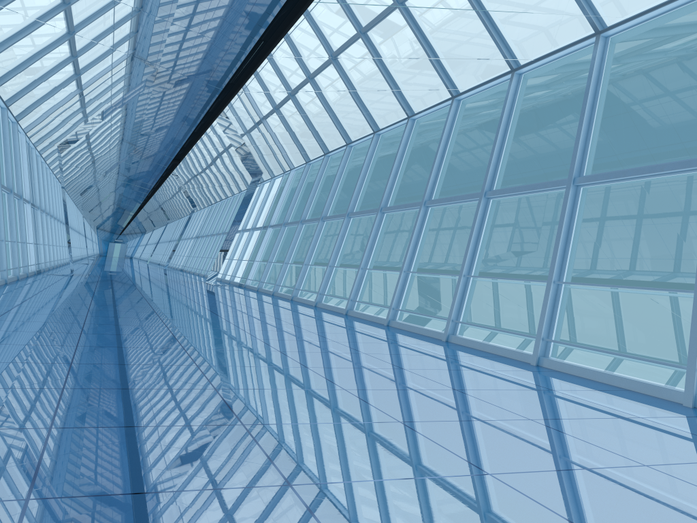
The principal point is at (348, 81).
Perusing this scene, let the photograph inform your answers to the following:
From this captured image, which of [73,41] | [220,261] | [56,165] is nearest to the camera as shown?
[73,41]

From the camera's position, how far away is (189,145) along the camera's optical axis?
15.2 metres

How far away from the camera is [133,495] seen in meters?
2.24

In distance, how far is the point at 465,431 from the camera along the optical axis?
355 cm

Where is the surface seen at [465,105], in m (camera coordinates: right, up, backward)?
(9.03, -1.80, -44.33)

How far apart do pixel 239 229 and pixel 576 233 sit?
106 feet

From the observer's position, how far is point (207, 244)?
112 feet

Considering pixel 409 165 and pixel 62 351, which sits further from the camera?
pixel 409 165

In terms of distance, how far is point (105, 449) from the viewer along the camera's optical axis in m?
2.73

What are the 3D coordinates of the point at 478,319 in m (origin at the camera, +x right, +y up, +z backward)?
(8.50, -15.51, -37.58)

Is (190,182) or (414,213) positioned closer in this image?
(190,182)

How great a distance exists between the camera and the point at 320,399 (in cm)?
411

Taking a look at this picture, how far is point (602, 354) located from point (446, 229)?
17486 millimetres

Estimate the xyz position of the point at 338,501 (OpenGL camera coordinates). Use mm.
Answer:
(-40, -1697, -2331)

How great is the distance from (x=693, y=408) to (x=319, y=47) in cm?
540

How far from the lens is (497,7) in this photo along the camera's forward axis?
6.90 metres

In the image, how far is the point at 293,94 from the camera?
10.3 m

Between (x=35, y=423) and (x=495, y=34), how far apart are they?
261 inches

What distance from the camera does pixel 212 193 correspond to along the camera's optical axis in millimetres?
29924

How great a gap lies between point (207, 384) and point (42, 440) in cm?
167

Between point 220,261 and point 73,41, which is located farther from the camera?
point 220,261

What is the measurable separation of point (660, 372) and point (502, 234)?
1772 cm

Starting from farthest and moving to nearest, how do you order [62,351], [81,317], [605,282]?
[605,282] > [81,317] > [62,351]
